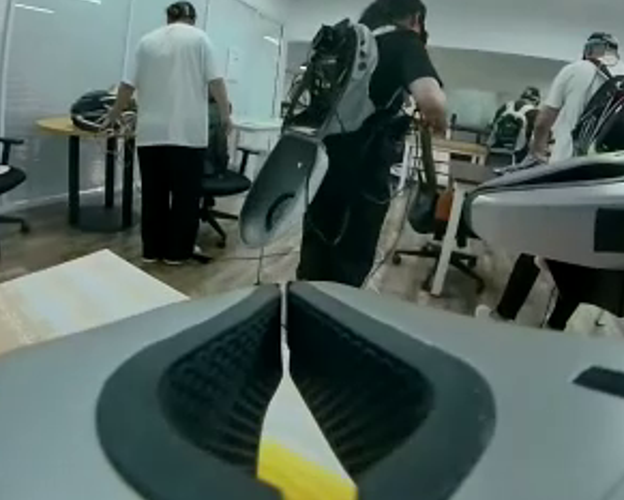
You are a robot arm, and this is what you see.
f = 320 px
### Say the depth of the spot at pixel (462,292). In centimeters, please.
about 211.7 cm

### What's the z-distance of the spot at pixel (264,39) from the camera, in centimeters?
about 378.2 cm

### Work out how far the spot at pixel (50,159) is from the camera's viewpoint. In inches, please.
about 76.4 in

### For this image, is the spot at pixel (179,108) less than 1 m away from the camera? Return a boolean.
false

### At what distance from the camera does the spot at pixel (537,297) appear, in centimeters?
about 215.3 cm

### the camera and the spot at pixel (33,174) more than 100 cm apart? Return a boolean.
true

